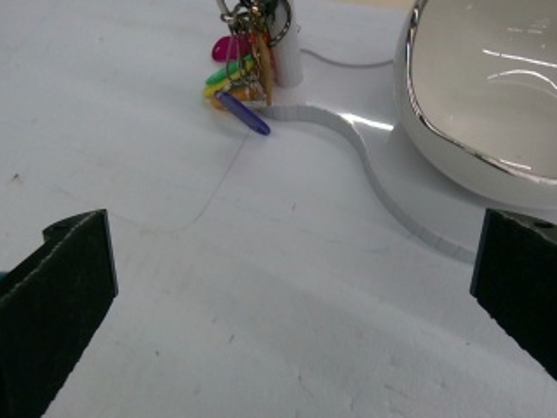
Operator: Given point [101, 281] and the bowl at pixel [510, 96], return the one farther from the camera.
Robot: the bowl at pixel [510, 96]
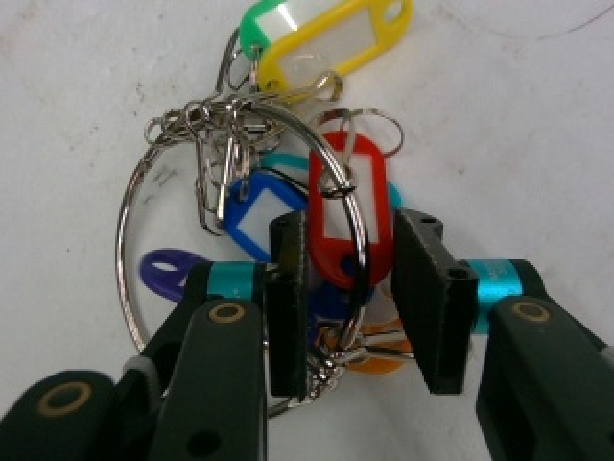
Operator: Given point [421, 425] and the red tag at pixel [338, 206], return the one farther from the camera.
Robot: point [421, 425]
